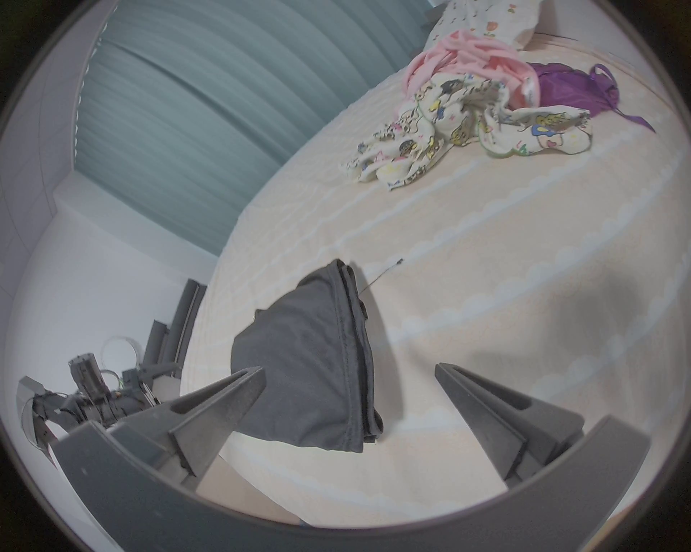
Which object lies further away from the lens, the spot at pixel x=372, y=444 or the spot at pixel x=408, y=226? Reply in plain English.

The spot at pixel x=408, y=226, I'd say.

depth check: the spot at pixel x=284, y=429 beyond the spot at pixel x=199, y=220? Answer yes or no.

No.

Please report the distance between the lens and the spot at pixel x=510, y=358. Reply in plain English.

About 9.6 cm from the camera.

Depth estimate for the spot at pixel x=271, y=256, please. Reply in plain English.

The camera is 45.1 cm from the spot at pixel x=271, y=256.

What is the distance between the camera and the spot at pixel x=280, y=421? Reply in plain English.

Close to 18.6 cm.

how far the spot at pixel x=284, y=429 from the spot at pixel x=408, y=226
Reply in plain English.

It's about 28.3 cm.

